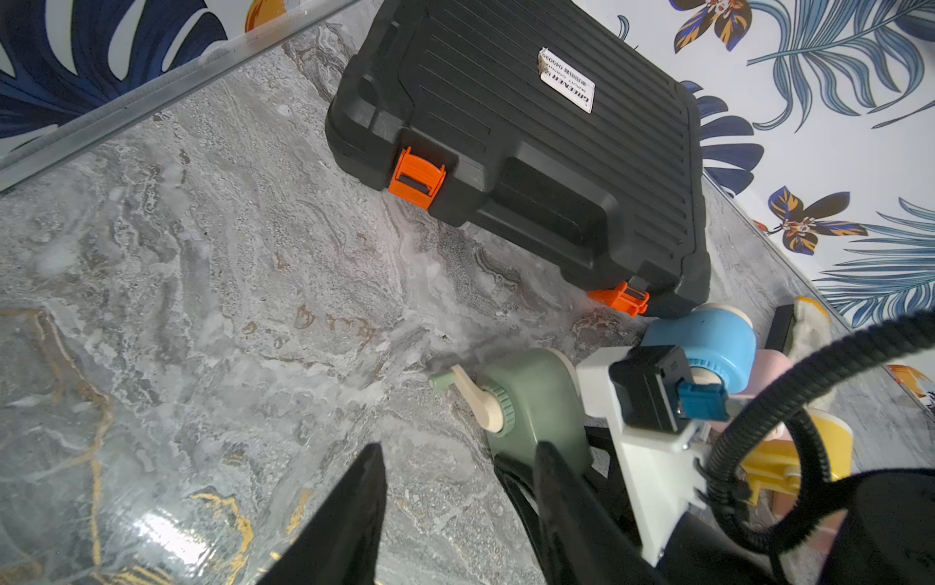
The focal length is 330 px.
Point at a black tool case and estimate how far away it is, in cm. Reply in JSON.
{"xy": [582, 184], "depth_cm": 28.1}
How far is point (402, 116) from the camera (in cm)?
22.3
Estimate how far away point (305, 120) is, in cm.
28.0
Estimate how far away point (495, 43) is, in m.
0.28
